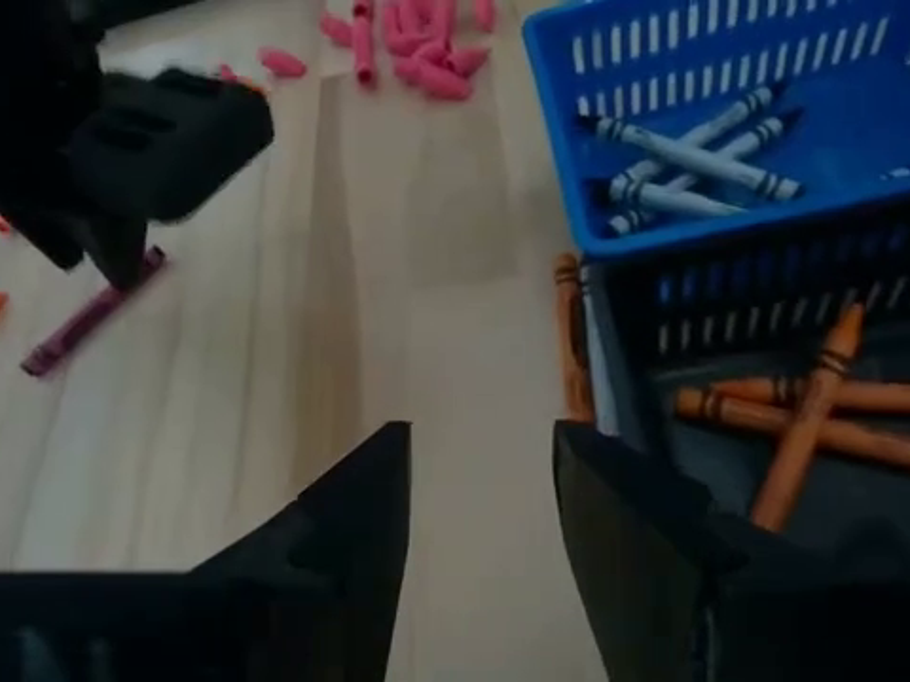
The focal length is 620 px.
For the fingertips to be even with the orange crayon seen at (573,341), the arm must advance 104 mm.
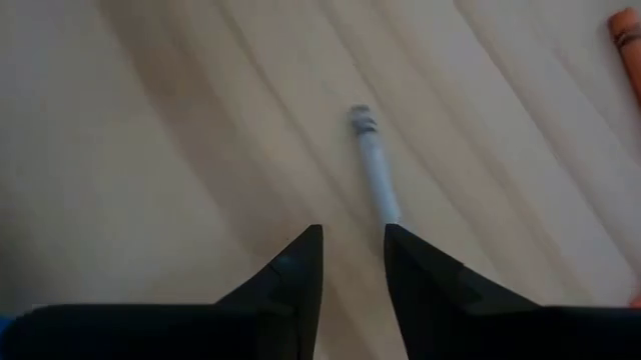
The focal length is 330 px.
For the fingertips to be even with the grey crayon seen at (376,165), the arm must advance 43 mm.
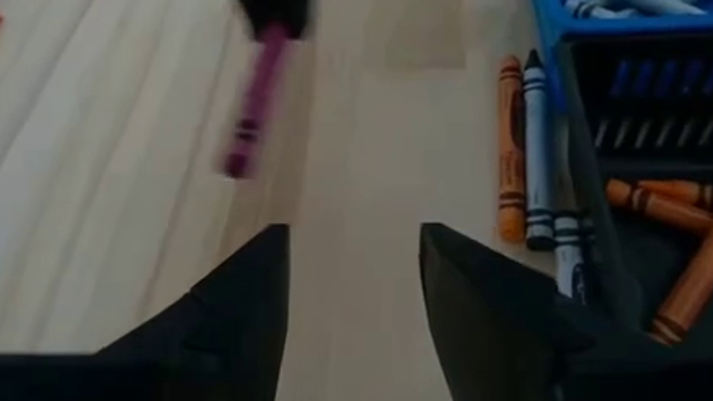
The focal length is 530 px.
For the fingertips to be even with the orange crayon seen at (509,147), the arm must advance 89 mm.
